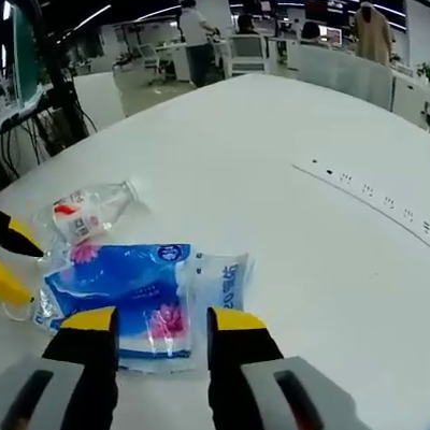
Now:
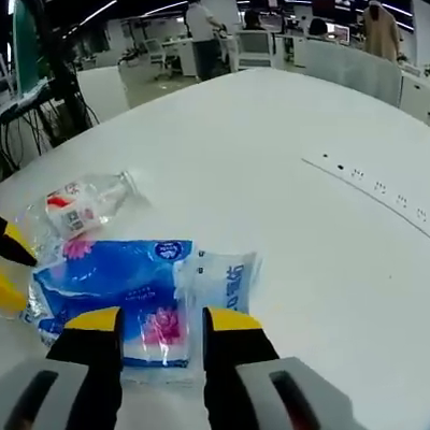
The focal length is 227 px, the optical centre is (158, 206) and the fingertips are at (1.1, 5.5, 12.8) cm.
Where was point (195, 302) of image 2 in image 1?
[195, 299]
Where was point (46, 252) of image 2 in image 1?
[55, 256]
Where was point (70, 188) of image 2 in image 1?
[75, 197]
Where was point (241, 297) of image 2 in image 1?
[236, 294]
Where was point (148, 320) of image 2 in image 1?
[154, 316]
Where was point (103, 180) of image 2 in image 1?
[107, 189]
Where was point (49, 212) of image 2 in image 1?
[57, 220]
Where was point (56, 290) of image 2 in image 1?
[67, 292]
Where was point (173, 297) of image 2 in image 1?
[176, 294]
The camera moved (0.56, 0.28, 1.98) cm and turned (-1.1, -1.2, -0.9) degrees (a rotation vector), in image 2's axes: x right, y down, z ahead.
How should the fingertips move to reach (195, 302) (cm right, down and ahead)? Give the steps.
Match in image 1: (195, 299)
Lens distortion: small
Without the rotation = (195, 299) rotated by (1.1, 1.2, 0.9) degrees = (198, 295)
Disparity in y = 295 - 302 = -7 px, too small to triangulate
Estimated depth: about 16.3 cm
Right of the camera: about 2.9 cm
Down from the camera: about 7.4 cm
Offset = (right, down, depth) - fingertips = (2.9, 7.4, 16.3) - (1.1, 5.5, 12.8) = (1.8, 1.9, 3.5) cm
Between the fingers? no
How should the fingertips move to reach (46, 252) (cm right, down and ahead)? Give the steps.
Match in image 1: (55, 256)
Lens distortion: too large to triangulate
Estimated depth: about 21.9 cm
Right of the camera: about -12.0 cm
Down from the camera: about 4.9 cm
Offset = (right, down, depth) - fingertips = (-12.0, 4.9, 21.9) - (1.1, 5.5, 12.8) = (-13.1, -0.6, 9.1) cm
Between the fingers? no
